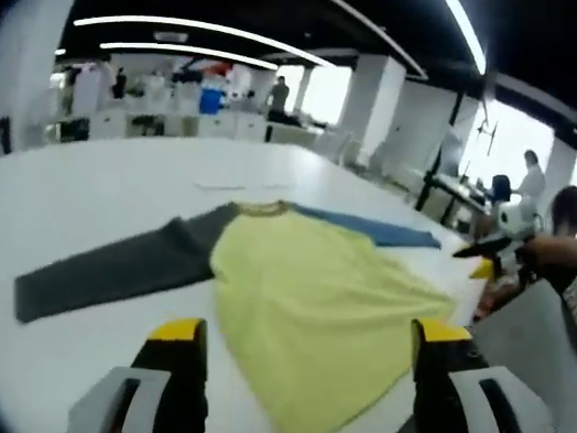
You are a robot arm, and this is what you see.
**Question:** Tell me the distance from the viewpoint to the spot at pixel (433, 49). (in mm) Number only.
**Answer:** 2594

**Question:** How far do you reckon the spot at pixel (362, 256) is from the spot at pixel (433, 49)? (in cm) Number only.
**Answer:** 424.9

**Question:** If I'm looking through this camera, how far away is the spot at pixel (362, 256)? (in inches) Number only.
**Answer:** 17.0

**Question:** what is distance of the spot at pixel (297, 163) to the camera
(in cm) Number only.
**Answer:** 99.1

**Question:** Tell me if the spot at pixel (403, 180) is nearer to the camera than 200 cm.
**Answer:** no

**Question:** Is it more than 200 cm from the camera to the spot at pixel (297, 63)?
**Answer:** yes

